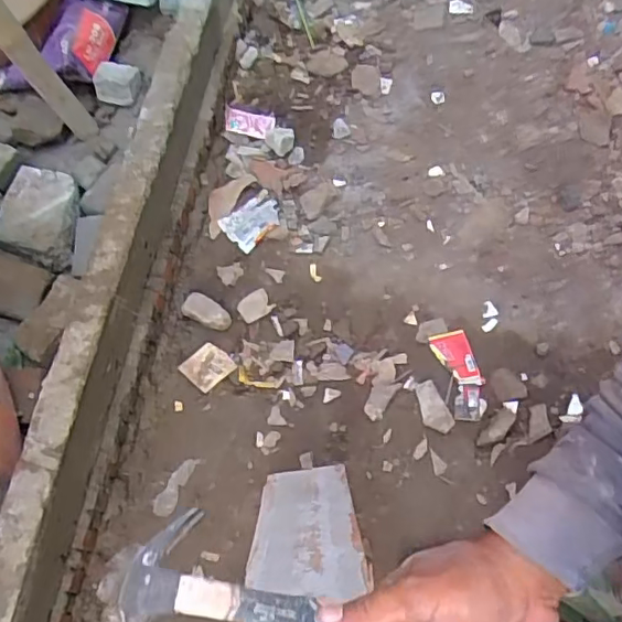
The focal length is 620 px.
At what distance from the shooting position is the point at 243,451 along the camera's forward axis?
1.375 meters

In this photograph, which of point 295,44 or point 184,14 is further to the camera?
point 295,44

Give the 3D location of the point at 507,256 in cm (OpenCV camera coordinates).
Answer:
(49.9, -13.8, 157.7)

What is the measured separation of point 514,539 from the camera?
39.5cm

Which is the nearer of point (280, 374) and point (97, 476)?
point (97, 476)

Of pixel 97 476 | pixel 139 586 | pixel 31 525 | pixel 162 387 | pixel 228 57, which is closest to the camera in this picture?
pixel 139 586

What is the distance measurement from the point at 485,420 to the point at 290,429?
0.439 metres

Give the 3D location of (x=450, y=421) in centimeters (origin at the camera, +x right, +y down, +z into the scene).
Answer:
(31.3, 24.8, 139.4)

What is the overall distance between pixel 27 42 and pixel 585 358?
1.386m

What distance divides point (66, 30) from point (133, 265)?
1.959 ft

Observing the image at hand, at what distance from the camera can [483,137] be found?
173.6cm

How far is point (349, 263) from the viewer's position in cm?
157.2

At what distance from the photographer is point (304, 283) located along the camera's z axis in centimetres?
154.6

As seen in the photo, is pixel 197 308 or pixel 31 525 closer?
pixel 31 525

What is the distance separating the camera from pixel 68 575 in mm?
1170

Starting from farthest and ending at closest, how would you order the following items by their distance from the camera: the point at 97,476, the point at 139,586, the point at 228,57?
the point at 228,57 > the point at 97,476 > the point at 139,586

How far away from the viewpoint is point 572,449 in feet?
1.364

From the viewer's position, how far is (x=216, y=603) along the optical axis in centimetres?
44.1

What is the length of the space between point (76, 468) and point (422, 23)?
1618 mm

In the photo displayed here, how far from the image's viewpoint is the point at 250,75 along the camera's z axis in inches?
68.16

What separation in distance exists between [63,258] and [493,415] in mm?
1013

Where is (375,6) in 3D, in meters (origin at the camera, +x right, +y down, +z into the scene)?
(0.201, -0.949, 1.937)

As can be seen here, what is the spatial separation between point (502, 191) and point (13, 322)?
4.093ft
